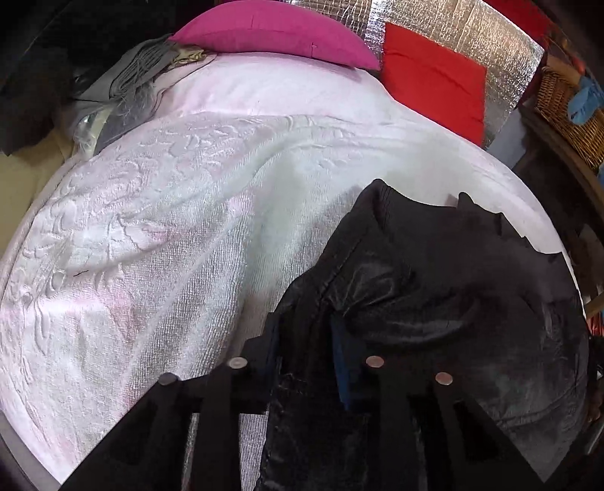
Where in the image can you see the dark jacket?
[434, 287]

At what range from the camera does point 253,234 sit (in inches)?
6.75

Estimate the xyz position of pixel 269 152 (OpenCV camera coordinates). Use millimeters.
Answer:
(-36, -122, 240)

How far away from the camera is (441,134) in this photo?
1.294 feet

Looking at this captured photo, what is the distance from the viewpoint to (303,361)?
0.103m

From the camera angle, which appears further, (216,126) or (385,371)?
(216,126)

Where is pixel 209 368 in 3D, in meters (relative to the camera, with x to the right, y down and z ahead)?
(-0.053, 0.062, 0.115)

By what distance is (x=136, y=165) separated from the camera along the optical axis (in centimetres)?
22.5

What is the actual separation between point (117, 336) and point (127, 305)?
0.083ft

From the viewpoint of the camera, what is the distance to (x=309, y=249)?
184 millimetres

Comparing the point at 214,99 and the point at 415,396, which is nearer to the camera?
the point at 415,396

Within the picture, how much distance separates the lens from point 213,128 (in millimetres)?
282

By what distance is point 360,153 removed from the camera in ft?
0.916

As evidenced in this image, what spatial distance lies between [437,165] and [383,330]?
0.320 meters

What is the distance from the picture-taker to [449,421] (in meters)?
0.043

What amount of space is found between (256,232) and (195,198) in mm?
73

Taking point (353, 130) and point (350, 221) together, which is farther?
point (353, 130)

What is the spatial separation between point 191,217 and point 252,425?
6.42 inches
